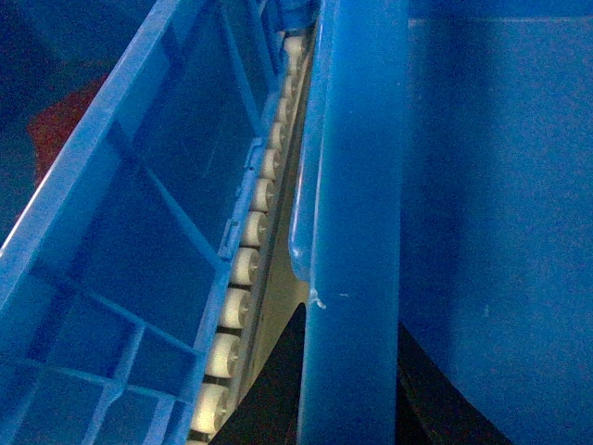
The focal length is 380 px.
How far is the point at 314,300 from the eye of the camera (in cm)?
6.6

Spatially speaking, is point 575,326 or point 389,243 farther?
point 575,326

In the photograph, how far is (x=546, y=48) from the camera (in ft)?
0.86

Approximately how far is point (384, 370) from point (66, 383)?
0.14 metres

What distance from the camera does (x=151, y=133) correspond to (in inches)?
7.48

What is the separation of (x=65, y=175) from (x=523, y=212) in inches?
9.08

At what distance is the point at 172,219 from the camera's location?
21.7 cm

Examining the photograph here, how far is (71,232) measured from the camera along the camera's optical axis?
0.14m

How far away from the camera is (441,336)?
0.22 m

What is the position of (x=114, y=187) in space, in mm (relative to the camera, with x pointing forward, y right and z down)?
(166, -85, -19)

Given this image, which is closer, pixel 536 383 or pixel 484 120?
pixel 536 383

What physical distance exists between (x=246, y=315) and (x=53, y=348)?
177mm

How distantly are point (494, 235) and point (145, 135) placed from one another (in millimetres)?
198

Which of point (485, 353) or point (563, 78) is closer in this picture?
point (485, 353)

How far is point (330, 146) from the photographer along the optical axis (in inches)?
2.72

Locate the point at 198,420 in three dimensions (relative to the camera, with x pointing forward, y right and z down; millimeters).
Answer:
(256, -73, 131)

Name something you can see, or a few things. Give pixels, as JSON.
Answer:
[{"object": "ribbed blue box", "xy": [120, 260]}]

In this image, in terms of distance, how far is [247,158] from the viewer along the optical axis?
0.35 metres
